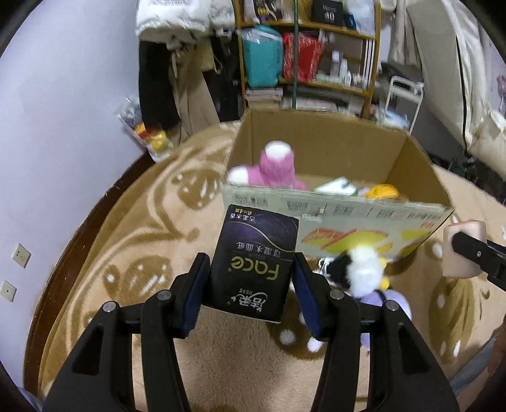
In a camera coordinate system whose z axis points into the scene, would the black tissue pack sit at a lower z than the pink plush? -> Yes.
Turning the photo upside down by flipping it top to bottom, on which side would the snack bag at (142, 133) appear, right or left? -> Left.
